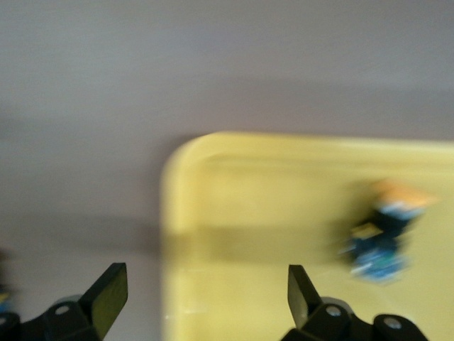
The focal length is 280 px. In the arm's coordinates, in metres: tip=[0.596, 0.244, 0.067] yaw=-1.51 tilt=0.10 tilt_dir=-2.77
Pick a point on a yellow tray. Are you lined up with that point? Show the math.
Yellow tray: at (269, 199)
Spot straight below the gripper: (212, 226)
Gap right in the image ≈ 0.047 m
Gap up in the image ≈ 0.022 m
Image right, in the arm's axes = (cos(yaw), sin(yaw)) = (cos(-1.51), sin(-1.51)) = (0.061, -0.998)
Image up, in the arm's axes = (-sin(yaw), cos(yaw)) = (0.998, 0.061)
Move = gap right × image right + gap up × image up = 0.047 × (0.061, -0.998) + 0.022 × (0.998, 0.061) = (0.025, -0.046) m
Target = tip + move = (0.596, 0.244) + (0.025, -0.046) = (0.621, 0.198) m
Distance to move = √(0.025² + (-0.046)²) = 0.052 m
Lined up (within 0.02 m)? 0.052 ≥ 0.02, so no
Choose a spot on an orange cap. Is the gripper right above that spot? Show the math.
Orange cap: at (400, 194)
Spot straight below the gripper: (212, 226)
Gap right in the image ≈ 0.152 m
Gap up in the image ≈ 0.027 m
Image right, in the arm's axes = (cos(yaw), sin(yaw)) = (cos(-1.51), sin(-1.51)) = (0.061, -0.998)
Image up, in the arm's axes = (-sin(yaw), cos(yaw)) = (0.998, 0.061)
Move = gap right × image right + gap up × image up = 0.152 × (0.061, -0.998) + 0.027 × (0.998, 0.061) = (0.036, -0.150) m
Target = tip + move = (0.596, 0.244) + (0.036, -0.150) = (0.632, 0.094) m
Distance to move = √(0.036² + (-0.150)²) = 0.154 m
Lined up (within 0.02 m)? 0.154 ≥ 0.02, so no
